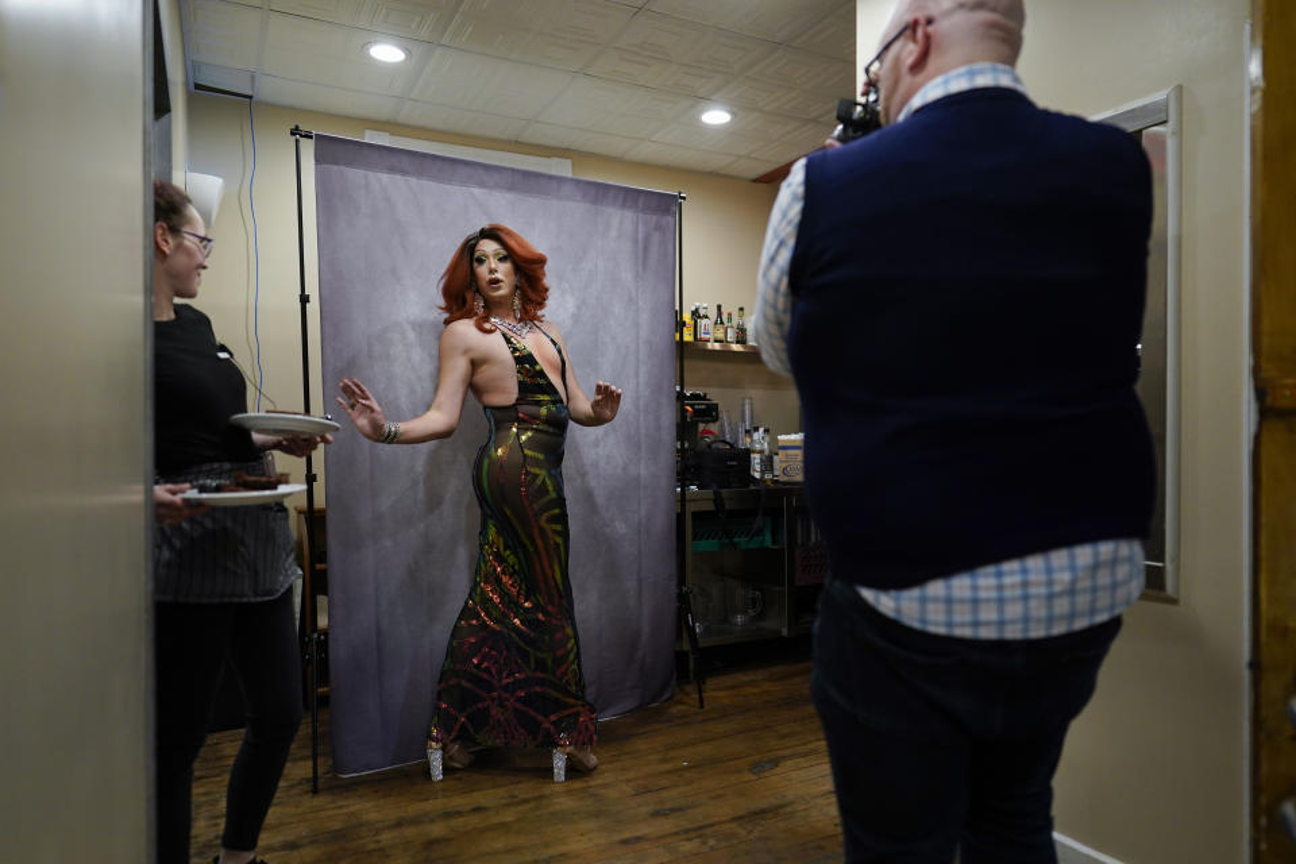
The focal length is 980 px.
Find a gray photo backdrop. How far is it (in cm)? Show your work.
Pixel: (434, 486)
Opposite edges: (417, 756), (493, 168)
Apparent size = √((493 - 417)² + (756 - 168)²) = 593 px
True size ≈ 199.6 cm
Depth = focal length × true size / apparent size = 980 × 199.6 / 593 = 329.9 cm
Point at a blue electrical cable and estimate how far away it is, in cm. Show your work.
Pixel: (255, 250)
Opposite edges: (250, 99), (258, 409)
Apparent size = √((258 - 250)² + (409 - 99)²) = 310 px
True size ≈ 138.0 cm
Depth = focal length × true size / apparent size = 980 × 138.0 / 310 = 436.3 cm
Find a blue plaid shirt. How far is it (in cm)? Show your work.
Pixel: (1003, 582)
Opposite edges: (805, 161), (1040, 635)
Apparent size = √((1040 - 805)² + (635 - 161)²) = 529 px
True size ≈ 76.4 cm
Depth = focal length × true size / apparent size = 980 × 76.4 / 529 = 141.5 cm
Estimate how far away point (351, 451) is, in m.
3.144
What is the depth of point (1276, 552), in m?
1.453
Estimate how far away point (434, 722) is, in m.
3.199
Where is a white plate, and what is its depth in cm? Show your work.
Pixel: (243, 496)
Opposite edges: (181, 497), (304, 490)
Apparent size = √((304 - 181)² + (497 - 490)²) = 123 px
True size ≈ 24.5 cm
Depth = focal length × true size / apparent size = 980 × 24.5 / 123 = 195.2 cm
